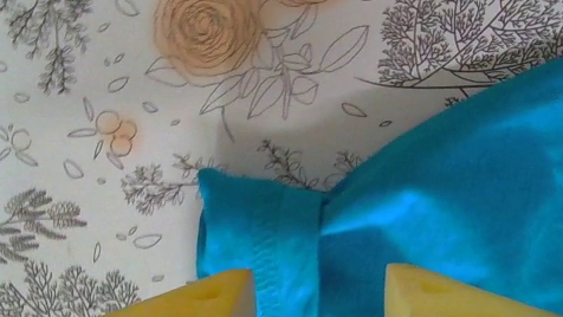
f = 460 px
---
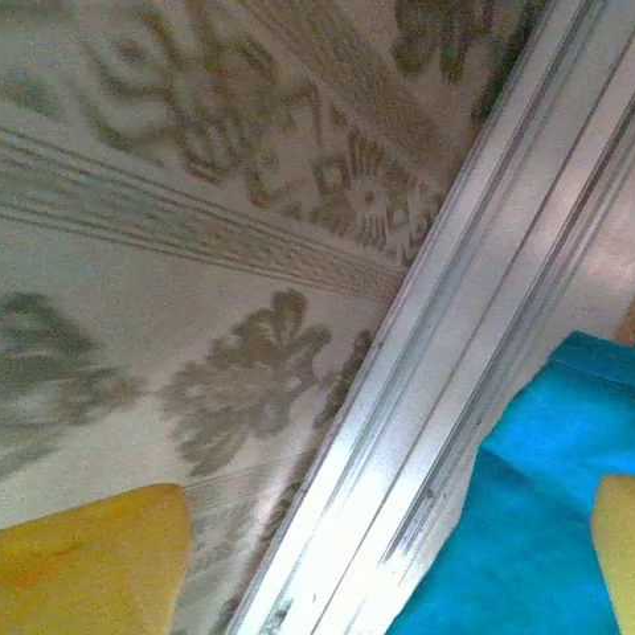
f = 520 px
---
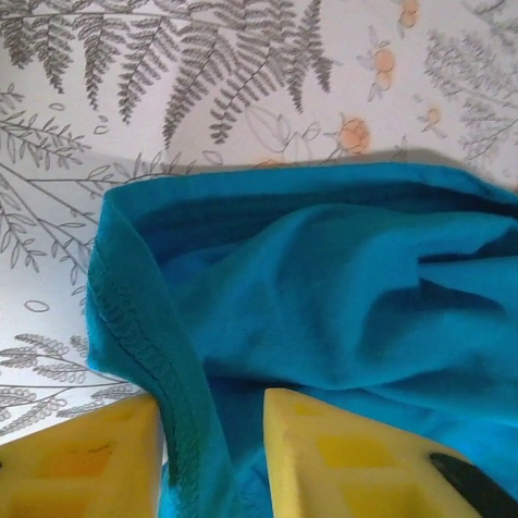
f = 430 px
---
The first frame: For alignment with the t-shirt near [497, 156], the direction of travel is right.
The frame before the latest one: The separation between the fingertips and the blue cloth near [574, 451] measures 5.2 centimeters.
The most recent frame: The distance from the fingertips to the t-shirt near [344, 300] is 9.1 centimeters.
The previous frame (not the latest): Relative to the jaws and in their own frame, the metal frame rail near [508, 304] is 3.7 centimeters right, 0.7 centimeters up and 7.4 centimeters forward.
